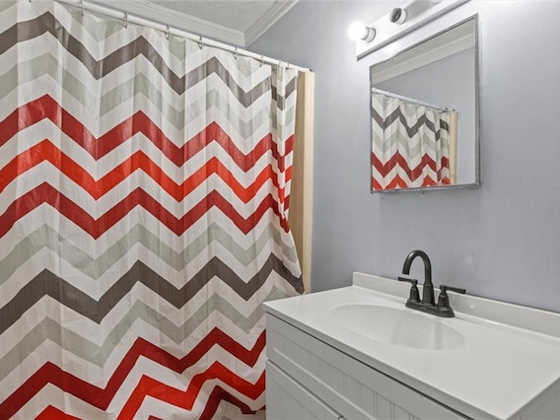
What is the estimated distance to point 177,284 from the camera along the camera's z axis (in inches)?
63.6

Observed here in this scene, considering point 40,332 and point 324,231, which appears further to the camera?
point 324,231

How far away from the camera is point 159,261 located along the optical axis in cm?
157

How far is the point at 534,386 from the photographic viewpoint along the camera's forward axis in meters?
0.71

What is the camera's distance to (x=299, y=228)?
6.31ft

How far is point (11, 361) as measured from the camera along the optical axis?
128 centimetres

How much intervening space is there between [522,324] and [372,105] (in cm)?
100

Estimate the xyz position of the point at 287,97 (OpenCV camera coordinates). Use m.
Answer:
(0.04, -0.61, 1.86)

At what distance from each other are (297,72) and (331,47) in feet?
0.71

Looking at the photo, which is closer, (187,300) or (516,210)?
(516,210)

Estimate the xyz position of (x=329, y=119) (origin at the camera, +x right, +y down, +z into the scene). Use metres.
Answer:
(0.26, -0.47, 1.80)

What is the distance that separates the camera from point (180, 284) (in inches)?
63.8

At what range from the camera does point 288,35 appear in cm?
207

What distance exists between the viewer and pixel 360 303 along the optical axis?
134cm

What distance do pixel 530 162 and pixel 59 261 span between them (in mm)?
1681

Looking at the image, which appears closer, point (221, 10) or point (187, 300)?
point (187, 300)

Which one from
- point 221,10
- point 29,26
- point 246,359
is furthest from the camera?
point 221,10

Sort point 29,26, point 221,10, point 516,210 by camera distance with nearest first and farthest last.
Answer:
point 516,210
point 29,26
point 221,10

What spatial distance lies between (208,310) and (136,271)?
0.39 m

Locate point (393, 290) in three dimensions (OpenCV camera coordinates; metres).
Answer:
(0.46, 0.33, 1.41)

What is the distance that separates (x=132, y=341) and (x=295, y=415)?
80 cm

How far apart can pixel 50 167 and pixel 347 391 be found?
1320 mm

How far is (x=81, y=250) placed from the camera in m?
1.40
